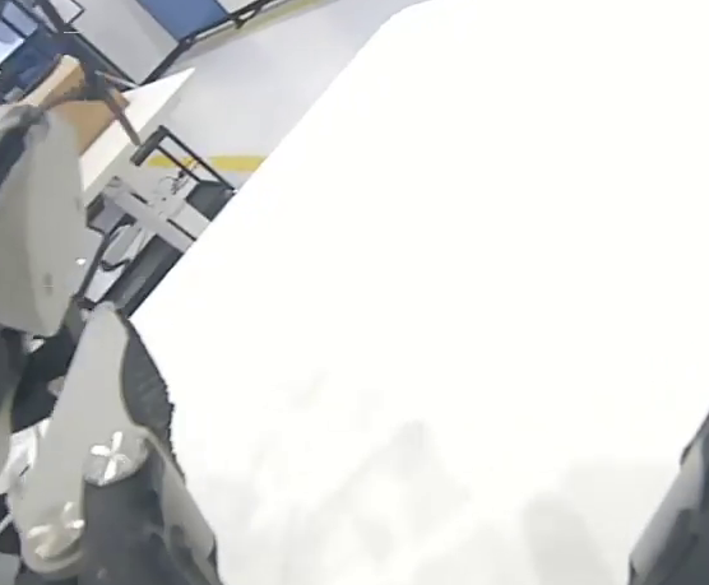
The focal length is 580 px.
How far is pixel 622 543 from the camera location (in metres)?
0.175

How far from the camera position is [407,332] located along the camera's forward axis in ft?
1.009

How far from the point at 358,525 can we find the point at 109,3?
4.653m

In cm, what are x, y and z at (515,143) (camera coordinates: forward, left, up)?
(33.3, -10.1, 9.2)

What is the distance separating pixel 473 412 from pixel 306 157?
0.343 meters

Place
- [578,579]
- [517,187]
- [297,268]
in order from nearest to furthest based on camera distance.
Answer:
[578,579] < [517,187] < [297,268]

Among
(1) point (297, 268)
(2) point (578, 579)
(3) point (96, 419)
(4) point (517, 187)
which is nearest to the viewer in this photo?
(3) point (96, 419)

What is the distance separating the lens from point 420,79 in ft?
1.527

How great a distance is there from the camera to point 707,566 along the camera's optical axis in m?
0.061

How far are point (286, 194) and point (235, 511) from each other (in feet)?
0.913

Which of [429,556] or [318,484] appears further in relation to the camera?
[318,484]

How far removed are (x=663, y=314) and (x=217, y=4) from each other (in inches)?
174.54

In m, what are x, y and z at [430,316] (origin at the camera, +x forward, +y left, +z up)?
(0.301, -0.043, -0.012)

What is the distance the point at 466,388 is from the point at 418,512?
57 mm

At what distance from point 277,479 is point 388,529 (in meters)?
0.085

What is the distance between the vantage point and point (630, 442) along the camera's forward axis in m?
0.190

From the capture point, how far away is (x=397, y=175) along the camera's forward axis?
1.336 ft

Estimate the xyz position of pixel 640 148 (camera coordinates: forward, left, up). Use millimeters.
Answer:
(261, -145, 73)

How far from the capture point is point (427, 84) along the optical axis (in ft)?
1.482

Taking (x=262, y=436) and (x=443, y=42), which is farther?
(x=443, y=42)

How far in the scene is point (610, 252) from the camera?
9.52 inches

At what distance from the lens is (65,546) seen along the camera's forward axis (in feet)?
0.277

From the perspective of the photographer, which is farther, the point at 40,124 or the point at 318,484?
the point at 318,484
